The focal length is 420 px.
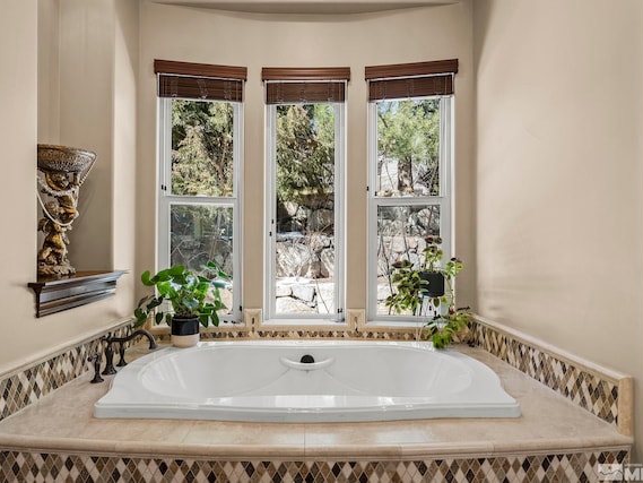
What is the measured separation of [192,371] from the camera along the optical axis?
2145mm

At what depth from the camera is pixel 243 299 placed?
2.56m

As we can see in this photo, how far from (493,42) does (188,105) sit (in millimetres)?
1799

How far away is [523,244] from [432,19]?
4.92 feet

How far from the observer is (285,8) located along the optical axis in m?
2.53

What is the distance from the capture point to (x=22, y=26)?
1.48m

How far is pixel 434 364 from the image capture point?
216 centimetres

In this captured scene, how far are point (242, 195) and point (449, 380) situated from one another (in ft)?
5.10

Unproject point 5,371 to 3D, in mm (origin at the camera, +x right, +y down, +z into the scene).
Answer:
(-1066, 438, 1363)

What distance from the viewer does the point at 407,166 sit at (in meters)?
2.63

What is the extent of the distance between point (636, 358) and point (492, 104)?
146 centimetres

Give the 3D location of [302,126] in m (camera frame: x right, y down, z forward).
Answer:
(-0.12, -0.73, 2.65)

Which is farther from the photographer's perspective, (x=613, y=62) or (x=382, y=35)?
(x=382, y=35)

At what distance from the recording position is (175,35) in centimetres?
250

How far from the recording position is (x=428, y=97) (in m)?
2.60

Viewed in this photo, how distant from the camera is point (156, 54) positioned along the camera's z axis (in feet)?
8.15

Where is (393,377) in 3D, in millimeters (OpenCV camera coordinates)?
(386, 727, 2252)

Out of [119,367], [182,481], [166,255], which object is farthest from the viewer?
[166,255]

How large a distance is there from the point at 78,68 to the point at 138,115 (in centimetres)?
39

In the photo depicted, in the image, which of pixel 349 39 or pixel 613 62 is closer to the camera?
pixel 613 62

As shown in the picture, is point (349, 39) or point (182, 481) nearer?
point (182, 481)

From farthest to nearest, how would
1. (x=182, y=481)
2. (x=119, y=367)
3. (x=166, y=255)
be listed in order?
1. (x=166, y=255)
2. (x=119, y=367)
3. (x=182, y=481)

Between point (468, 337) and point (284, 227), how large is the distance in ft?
4.21
